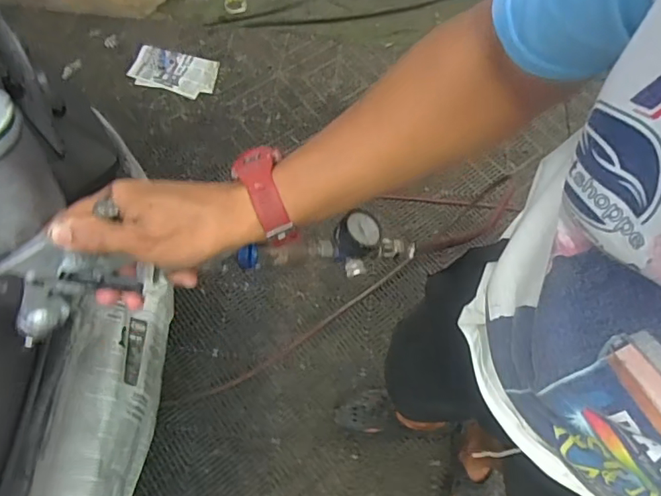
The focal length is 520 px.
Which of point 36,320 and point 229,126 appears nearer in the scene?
point 36,320

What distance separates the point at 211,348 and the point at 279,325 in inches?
7.45

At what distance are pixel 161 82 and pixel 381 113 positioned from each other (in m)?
1.660

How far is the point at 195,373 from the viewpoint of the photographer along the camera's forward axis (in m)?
1.353

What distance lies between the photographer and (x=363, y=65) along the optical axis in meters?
1.905

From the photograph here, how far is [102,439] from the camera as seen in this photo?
729 millimetres

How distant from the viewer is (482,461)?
1.199 meters

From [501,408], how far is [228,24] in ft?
6.247

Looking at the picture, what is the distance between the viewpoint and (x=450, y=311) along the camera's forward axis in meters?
0.797

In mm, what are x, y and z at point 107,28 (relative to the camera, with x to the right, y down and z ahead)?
(-818, -806, 1905)

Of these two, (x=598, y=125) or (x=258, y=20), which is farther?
(x=258, y=20)

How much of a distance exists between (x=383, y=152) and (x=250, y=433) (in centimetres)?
111.9

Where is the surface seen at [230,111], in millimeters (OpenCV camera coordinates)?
(-343, -471, 1788)

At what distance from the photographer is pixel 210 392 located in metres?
1.344

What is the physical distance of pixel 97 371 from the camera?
748 mm

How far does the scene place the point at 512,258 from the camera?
1.409ft

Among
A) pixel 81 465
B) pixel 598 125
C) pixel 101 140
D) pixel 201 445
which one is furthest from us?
pixel 201 445

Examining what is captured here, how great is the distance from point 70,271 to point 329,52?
1.723 meters

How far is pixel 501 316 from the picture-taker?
44.7 centimetres

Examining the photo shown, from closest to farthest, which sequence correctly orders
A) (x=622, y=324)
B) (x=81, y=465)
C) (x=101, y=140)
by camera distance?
(x=622, y=324)
(x=81, y=465)
(x=101, y=140)

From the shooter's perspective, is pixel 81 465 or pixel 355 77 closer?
pixel 81 465

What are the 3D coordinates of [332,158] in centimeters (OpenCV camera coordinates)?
(0.2, -6.6, 38.0)

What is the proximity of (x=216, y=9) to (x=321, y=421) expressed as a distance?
165.0 cm
